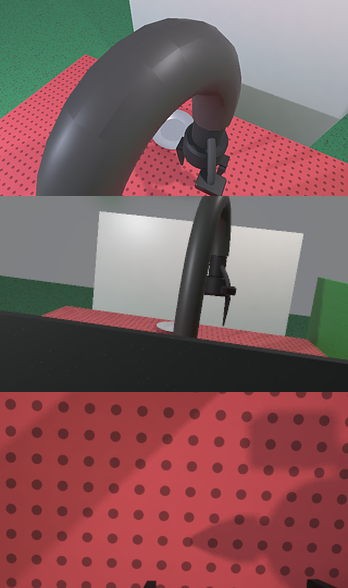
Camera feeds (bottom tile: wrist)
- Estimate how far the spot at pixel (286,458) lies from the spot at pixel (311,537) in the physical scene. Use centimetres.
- I get 7.1 centimetres.
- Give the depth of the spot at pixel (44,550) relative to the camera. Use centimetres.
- Its depth is about 19.6 centimetres.
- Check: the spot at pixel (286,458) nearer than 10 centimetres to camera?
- no
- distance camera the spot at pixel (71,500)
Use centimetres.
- It's 19.3 centimetres away.
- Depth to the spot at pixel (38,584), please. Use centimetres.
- Close to 19.8 centimetres.
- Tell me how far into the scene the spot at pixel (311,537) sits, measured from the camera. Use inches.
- Looks like 7.7 inches.
